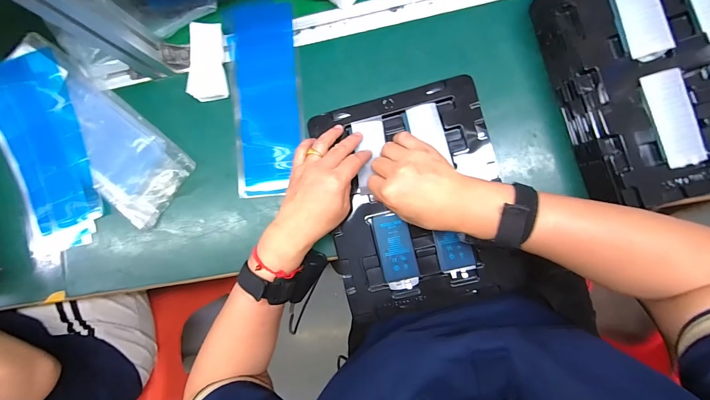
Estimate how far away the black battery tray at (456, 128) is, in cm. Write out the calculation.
Edges: (392, 94), (445, 304)
Physical span ≈ 27.6 cm
Apparent span = √((445 - 392)² + (304 - 94)²) = 217 px
Focal length ≈ 320 px
Distance = focal length · physical span / apparent span = 320 · 27.6 / 217 = 40.7 cm
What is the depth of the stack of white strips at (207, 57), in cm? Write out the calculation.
Edges: (210, 23), (207, 101)
Physical span ≈ 10.9 cm
Apparent span = √((210 - 207)² + (101 - 23)²) = 78 px
Distance = focal length · physical span / apparent span = 320 · 10.9 / 78 = 44.7 cm
